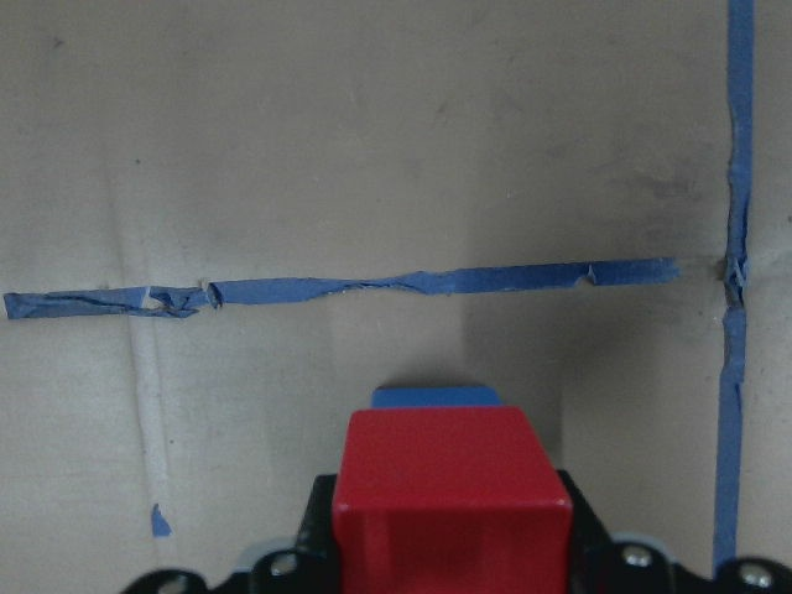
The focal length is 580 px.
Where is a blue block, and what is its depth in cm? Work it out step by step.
Pixel: (437, 396)
Endpoints: (371, 397), (497, 395)
Size in pixels = √((497 − 371)² + (397 − 395)²) = 126 px
True size ≈ 4.9 cm
Depth = focal length × true size / size in pixels = 580 × 4.9 / 126 = 22.6 cm
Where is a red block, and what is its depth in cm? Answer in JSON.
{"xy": [449, 477], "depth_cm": 12.9}
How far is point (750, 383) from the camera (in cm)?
23.4
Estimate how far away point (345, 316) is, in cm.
22.9
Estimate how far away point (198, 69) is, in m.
0.215
